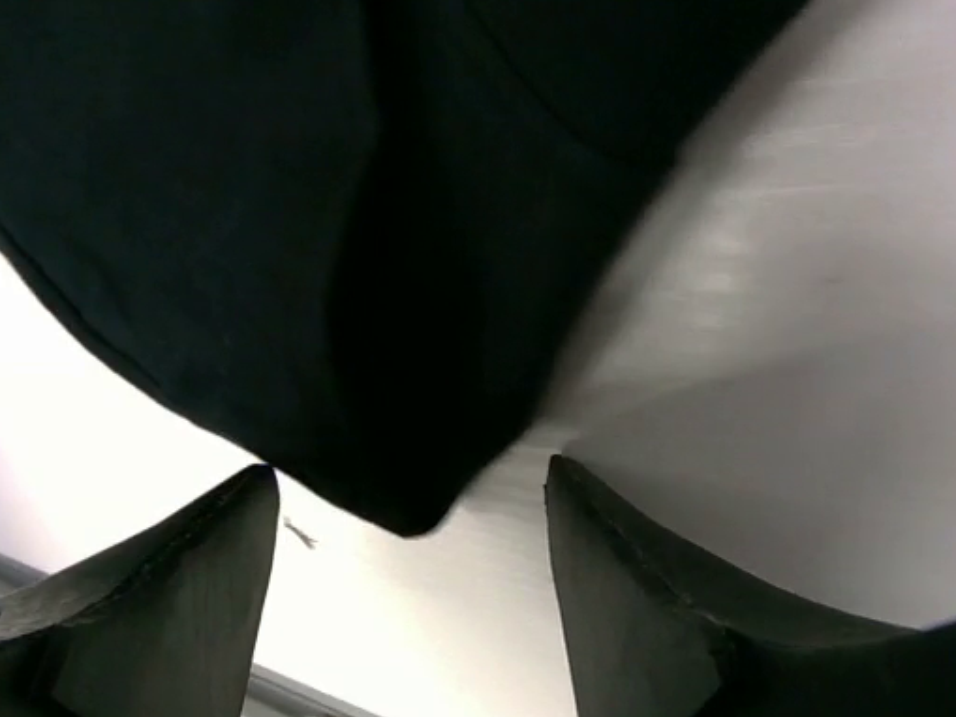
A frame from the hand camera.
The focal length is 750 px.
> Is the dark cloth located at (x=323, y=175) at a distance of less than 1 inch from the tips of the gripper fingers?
No.
